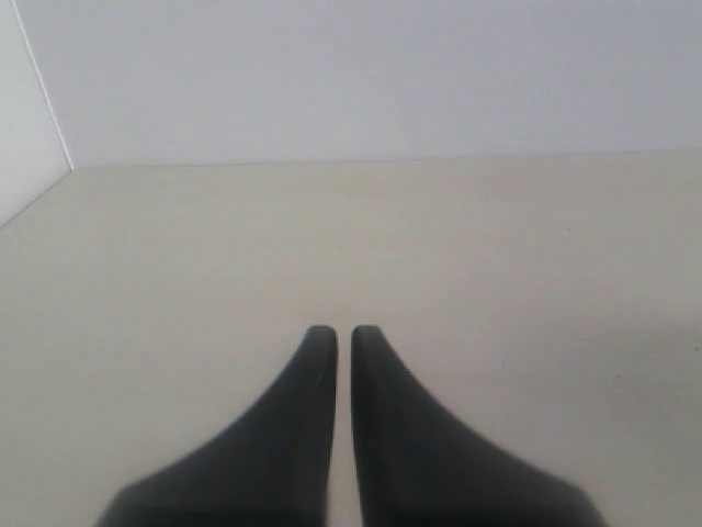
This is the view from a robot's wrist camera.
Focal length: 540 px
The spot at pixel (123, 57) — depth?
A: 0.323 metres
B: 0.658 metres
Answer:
B: 0.658 metres
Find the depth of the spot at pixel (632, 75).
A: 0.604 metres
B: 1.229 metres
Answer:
A: 0.604 metres
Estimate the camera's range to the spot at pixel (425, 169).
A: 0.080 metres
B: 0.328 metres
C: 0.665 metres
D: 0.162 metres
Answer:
C: 0.665 metres
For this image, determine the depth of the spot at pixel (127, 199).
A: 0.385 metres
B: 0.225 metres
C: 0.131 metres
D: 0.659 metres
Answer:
D: 0.659 metres
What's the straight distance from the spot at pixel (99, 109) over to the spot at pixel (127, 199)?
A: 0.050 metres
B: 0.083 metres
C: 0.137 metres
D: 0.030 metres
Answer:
C: 0.137 metres
